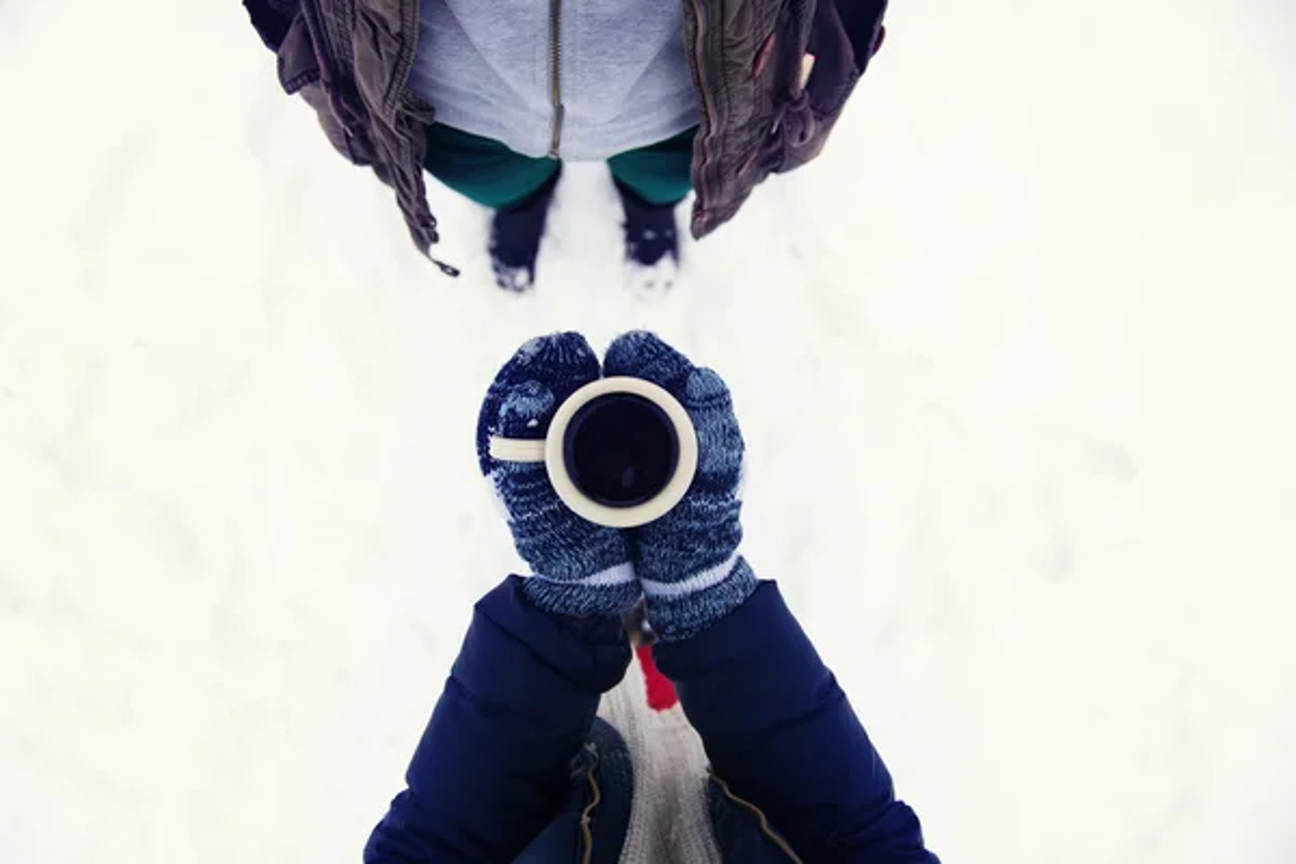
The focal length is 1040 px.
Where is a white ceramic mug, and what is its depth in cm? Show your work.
Position in the image: (614, 452)
Edge pixels: (491, 450), (696, 452)
Size in the image = sqrt((696 - 491)**2 + (452 - 450)**2) = 205 px
Actual size ~ 11.9 cm
Depth = focal length * actual size / size in the image = 1040 * 11.9 / 205 = 60.4 cm
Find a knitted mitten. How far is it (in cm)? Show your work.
Position in the image: (709, 508)
Edge pixels: (672, 348), (703, 629)
Size in the image = sqrt((703 - 672)**2 + (629 - 348)**2) = 283 px
Actual size ~ 17.2 cm
Depth = focal length * actual size / size in the image = 1040 * 17.2 / 283 = 63.2 cm
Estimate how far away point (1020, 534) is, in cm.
90.1
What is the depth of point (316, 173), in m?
0.929
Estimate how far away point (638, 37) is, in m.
0.513
